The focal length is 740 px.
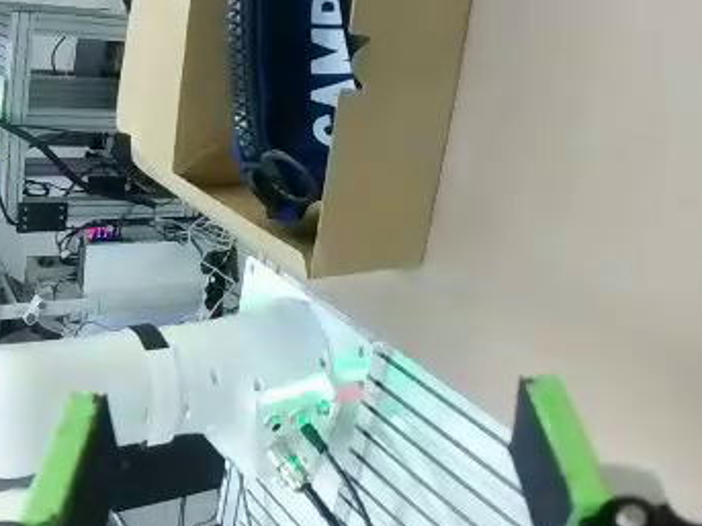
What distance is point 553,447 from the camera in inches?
4.73

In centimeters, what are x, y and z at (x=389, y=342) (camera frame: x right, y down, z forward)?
(2.4, 4.8, 44.0)

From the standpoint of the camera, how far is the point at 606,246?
33.5 cm

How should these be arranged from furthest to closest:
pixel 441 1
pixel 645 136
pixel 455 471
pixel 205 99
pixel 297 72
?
pixel 455 471 → pixel 205 99 → pixel 297 72 → pixel 441 1 → pixel 645 136

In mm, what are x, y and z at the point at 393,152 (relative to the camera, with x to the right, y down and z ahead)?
(23, -57, 377)

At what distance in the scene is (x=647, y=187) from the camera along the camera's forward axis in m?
0.318

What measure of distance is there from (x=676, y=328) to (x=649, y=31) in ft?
0.440

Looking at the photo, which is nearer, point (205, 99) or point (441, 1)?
point (441, 1)

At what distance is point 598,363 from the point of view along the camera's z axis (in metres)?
0.346

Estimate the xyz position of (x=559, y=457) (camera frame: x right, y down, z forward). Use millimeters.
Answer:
(35, 32, 117)

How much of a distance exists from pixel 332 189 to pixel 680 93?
0.171 meters

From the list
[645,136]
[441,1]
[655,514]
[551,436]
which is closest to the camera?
[655,514]

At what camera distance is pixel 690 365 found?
0.311 metres

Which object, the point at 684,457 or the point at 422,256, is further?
the point at 422,256

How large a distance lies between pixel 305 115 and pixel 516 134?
0.118 metres

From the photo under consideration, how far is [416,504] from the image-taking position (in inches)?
24.76

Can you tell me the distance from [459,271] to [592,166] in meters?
0.098

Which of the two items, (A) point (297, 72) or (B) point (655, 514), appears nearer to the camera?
(B) point (655, 514)

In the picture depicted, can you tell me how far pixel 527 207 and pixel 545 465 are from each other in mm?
255

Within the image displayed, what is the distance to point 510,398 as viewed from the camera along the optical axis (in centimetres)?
38.3

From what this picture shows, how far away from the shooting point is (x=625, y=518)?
0.330ft

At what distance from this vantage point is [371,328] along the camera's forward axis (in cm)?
44.9

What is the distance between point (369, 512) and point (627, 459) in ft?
1.253
